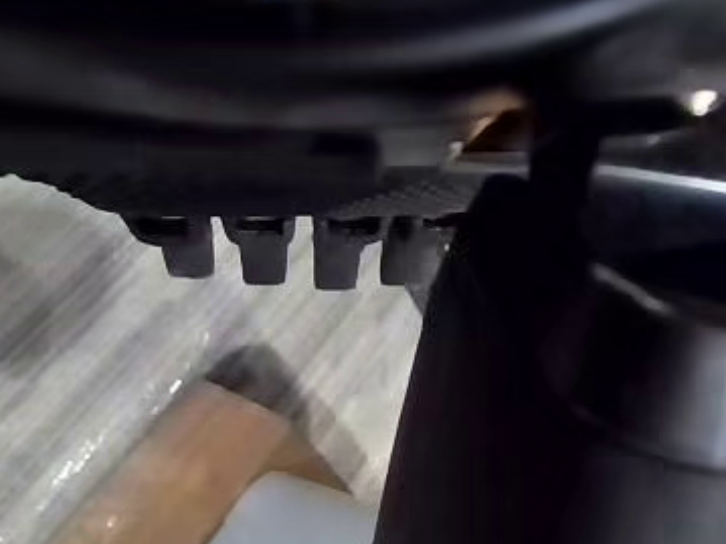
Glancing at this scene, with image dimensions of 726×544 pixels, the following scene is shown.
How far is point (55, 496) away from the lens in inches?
25.37

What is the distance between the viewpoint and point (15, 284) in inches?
23.21

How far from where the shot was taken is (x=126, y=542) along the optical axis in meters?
0.58

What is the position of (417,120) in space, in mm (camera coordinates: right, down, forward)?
(5, -13, 55)

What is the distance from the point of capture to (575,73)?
51 mm

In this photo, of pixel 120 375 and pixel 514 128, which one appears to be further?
pixel 120 375

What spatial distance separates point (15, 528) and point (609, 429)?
2.463 feet

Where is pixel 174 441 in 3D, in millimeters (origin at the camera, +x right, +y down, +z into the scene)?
(-215, 195, 660)

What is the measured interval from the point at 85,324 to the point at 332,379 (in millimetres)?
402

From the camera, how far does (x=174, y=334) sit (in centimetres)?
72.6

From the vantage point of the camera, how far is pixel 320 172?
0.07 metres

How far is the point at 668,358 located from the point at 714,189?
0.063 ft

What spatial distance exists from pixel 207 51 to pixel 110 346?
689 millimetres

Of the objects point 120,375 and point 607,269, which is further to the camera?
point 120,375

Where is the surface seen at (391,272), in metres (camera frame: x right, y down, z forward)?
(0.006, 0.000, 0.143)

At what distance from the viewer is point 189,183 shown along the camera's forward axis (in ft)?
0.23

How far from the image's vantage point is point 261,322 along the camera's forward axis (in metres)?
0.82

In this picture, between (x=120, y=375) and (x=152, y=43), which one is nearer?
(x=152, y=43)

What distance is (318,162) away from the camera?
0.06 meters
